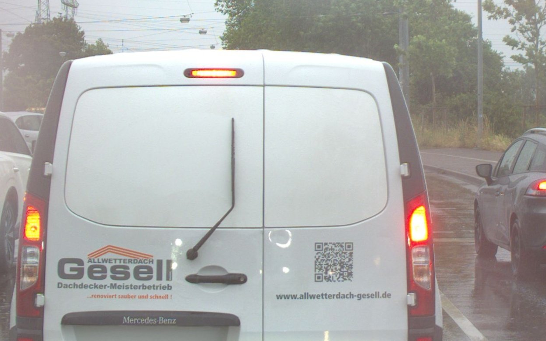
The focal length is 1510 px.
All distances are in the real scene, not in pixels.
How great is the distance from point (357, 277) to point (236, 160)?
65 centimetres

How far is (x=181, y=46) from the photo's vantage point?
5.81 meters

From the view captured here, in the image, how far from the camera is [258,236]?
5.76m

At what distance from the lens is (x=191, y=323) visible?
18.9 ft

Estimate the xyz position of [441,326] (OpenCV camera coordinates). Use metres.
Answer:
(0.66, 0.61, 5.87)

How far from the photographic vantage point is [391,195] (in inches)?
228

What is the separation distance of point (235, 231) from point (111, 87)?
75 cm

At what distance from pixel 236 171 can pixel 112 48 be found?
67 cm

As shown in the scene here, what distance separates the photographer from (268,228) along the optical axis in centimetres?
578

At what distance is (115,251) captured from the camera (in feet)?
19.0

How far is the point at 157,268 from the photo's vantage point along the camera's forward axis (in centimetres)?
579

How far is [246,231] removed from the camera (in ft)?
18.9

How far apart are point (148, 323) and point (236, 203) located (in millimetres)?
563

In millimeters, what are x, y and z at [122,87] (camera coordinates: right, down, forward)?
(-586, -320, 5887)

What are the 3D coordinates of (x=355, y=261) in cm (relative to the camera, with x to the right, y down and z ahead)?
(32, 35, 578)

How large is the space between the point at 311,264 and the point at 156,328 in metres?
0.64

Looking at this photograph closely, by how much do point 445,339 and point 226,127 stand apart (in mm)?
1177

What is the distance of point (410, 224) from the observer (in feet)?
19.2
